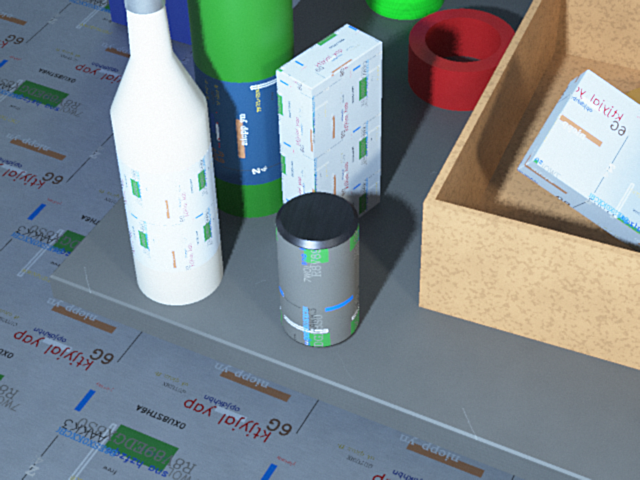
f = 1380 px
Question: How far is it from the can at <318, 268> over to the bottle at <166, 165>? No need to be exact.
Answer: approx 144 millimeters

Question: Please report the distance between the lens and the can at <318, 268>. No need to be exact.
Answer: I'd say 1085 millimeters.

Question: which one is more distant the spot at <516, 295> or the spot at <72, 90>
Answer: It's the spot at <72, 90>.

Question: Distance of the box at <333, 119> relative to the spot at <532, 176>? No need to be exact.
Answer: The distance is about 172 millimeters.

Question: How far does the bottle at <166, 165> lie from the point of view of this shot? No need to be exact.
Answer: About 1083 millimeters.

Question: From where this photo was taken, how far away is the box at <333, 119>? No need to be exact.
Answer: Roughly 1157 millimeters from the viewpoint.

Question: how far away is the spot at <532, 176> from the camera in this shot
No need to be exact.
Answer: Looks like 1144 millimeters.

